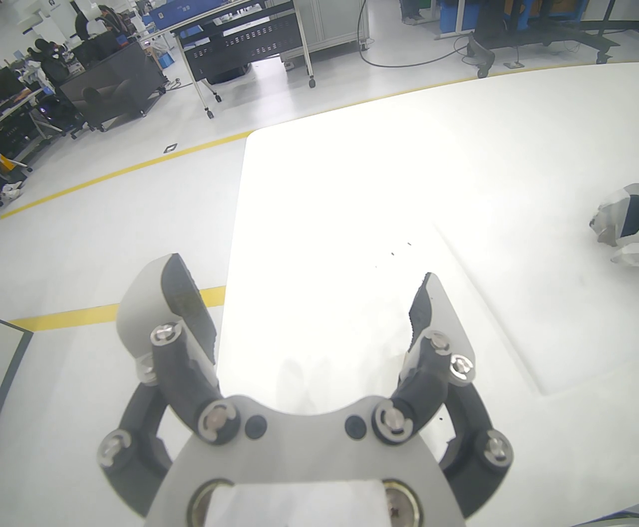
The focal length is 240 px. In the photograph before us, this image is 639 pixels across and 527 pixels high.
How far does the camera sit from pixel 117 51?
2.471 metres

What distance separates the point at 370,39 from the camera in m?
2.568

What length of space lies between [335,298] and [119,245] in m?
1.840

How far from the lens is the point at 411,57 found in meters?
2.082

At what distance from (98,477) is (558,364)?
150.9 centimetres

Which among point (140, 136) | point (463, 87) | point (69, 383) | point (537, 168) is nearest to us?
point (537, 168)

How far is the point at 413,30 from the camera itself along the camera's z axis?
249.9 cm

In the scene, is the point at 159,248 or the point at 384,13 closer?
the point at 159,248

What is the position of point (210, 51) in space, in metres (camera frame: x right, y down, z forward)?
(-0.843, -1.804, 1.919)

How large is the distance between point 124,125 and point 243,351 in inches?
152.98

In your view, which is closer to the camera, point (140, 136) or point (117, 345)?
point (117, 345)

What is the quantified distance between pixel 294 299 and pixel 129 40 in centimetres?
431.6

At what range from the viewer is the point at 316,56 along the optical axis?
2.607 m

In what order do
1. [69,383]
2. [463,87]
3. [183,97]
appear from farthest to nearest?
1. [183,97]
2. [69,383]
3. [463,87]

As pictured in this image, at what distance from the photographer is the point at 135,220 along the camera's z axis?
1.662 metres

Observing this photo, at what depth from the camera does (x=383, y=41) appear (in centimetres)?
244.9

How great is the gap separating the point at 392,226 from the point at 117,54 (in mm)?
3751

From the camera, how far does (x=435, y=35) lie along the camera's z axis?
2.299m

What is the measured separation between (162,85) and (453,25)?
3553 mm

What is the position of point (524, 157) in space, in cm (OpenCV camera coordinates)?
(28.8, -14.2, 30.1)

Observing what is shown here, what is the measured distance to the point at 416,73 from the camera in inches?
74.01

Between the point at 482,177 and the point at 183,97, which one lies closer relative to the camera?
the point at 482,177

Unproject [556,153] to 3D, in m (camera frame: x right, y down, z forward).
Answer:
(0.331, -0.148, 0.294)
